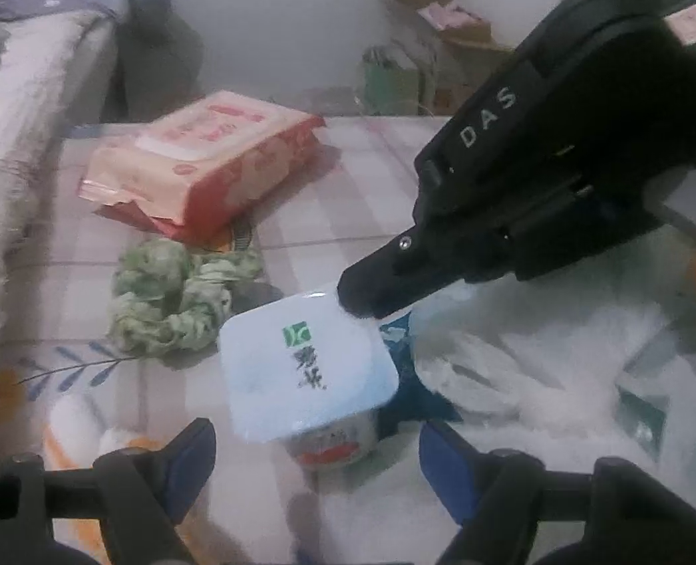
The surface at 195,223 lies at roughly 324 millimetres from the camera.
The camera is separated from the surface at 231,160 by 341 millimetres.
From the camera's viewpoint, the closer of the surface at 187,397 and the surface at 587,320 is the surface at 587,320.
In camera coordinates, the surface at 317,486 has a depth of 217 millimetres.
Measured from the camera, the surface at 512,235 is 157 millimetres away.
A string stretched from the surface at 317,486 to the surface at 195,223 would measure 194 millimetres.
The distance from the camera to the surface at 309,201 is 401 millimetres.
